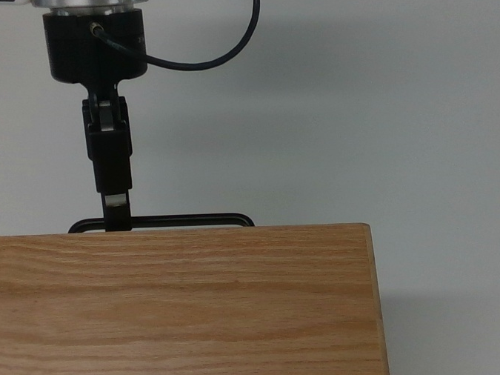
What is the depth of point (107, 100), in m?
0.500
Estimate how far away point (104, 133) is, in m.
0.478
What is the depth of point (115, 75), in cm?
49.7
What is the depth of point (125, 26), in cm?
49.4
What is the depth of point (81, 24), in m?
0.481
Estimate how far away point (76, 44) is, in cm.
48.6
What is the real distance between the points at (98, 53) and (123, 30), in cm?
2.6
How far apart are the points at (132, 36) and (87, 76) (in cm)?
4.6
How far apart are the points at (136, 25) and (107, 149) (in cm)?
9.9
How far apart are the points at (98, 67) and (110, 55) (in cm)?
1.3
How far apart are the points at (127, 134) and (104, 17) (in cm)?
10.0
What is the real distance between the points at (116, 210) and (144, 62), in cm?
12.1
